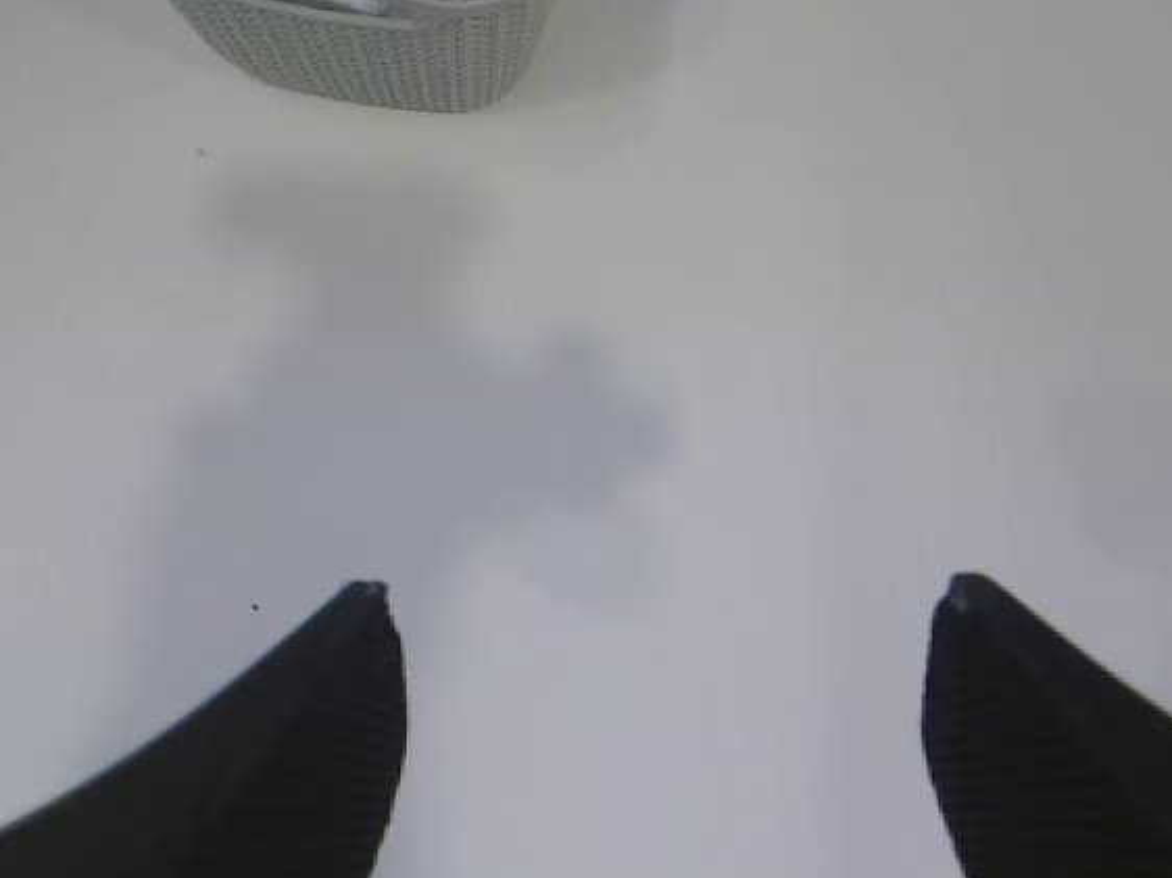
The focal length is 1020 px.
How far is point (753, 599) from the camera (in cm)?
38.7
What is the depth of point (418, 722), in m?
0.36
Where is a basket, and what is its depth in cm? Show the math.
Location: (432, 55)
Endpoints: (188, 21), (545, 21)
Span in the image = 545 − 188 = 357 px
Actual span ≈ 12.7 cm
Depth = focal length × actual span / span in the image = 1020 × 12.7 / 357 = 36.3 cm
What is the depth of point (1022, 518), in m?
0.41
